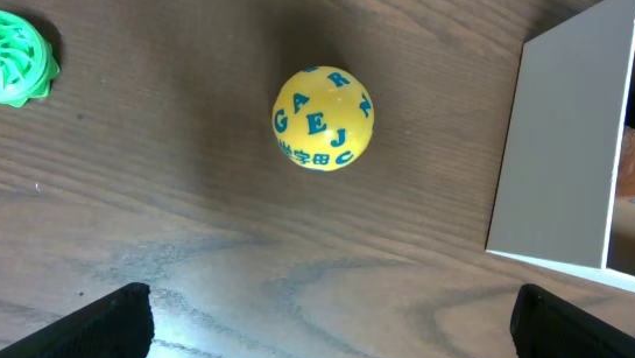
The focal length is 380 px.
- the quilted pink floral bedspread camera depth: Not in view
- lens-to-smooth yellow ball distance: 21 centimeters
